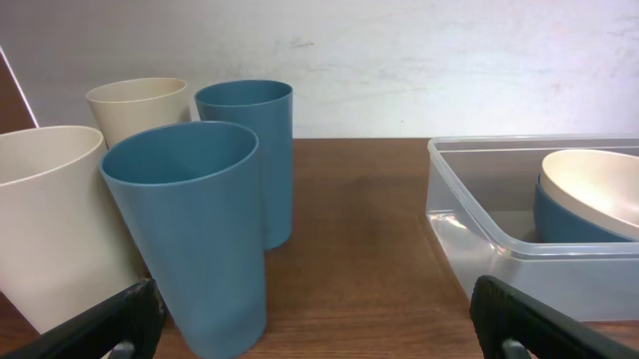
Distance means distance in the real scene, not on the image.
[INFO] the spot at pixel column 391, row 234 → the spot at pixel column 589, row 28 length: 20 inches
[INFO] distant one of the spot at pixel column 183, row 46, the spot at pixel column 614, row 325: The spot at pixel column 183, row 46
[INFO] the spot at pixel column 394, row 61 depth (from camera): 22 inches
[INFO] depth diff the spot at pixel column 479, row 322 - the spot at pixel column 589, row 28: -18 inches
